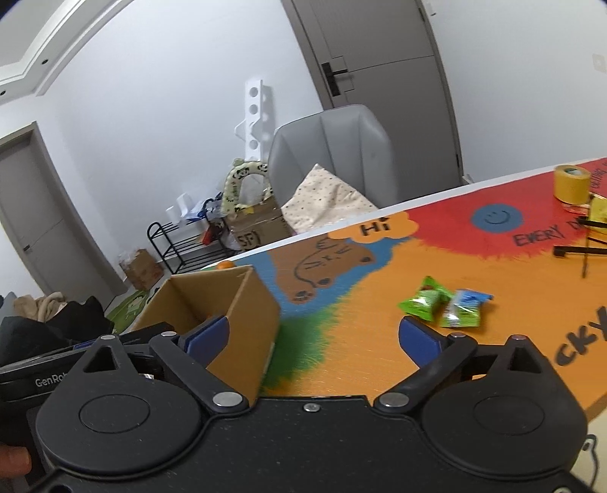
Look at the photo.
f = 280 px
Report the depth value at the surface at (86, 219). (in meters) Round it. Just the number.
2.1
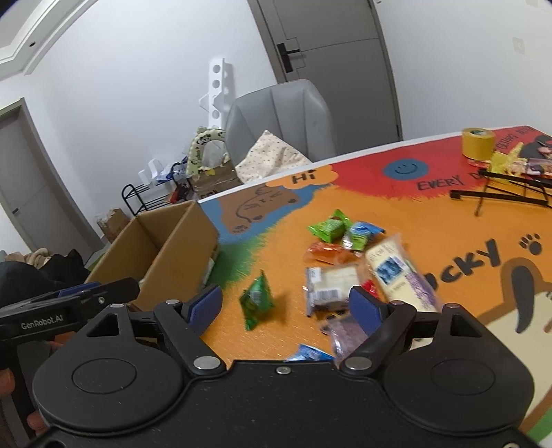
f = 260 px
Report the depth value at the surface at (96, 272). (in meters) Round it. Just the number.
0.3
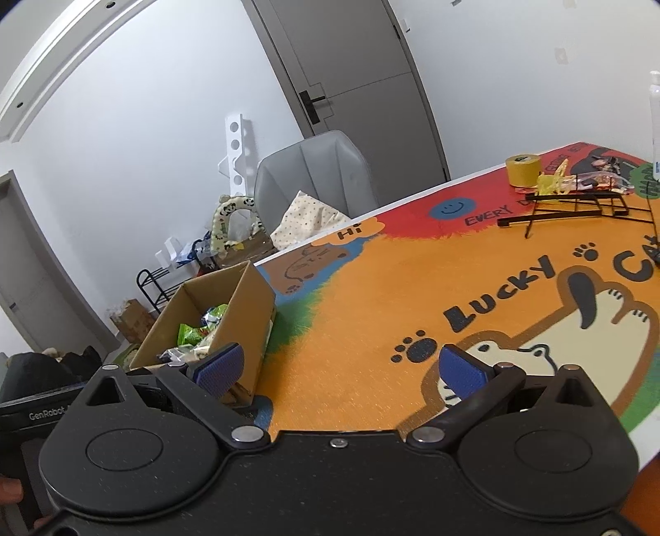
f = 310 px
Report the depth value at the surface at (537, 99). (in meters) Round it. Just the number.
0.8
